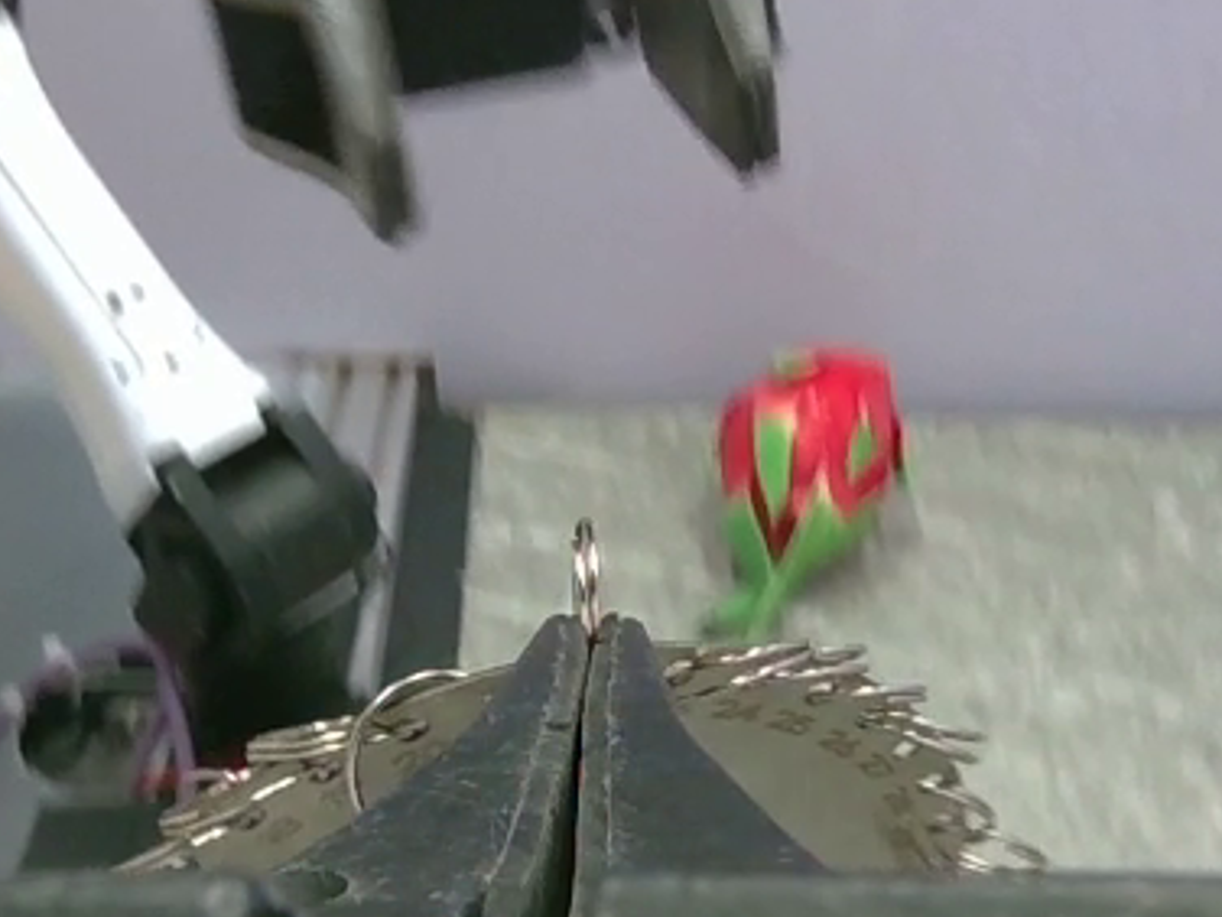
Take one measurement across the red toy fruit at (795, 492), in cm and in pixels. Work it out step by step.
Actual size ~ 8.5 cm
Endpoints: (723, 489), (889, 498)
Size in pixels = sqrt((889 - 723)**2 + (498 - 489)**2) = 166 px
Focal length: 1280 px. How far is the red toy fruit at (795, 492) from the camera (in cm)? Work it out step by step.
Distance = focal length * actual size / size in pixels = 1280 * 8.5 / 166 = 65.5 cm
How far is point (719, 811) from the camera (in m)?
0.089
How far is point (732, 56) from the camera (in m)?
0.149
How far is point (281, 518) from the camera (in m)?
0.477
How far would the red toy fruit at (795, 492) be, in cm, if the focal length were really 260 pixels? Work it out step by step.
Distance = focal length * actual size / size in pixels = 260 * 8.5 / 166 = 13.3 cm
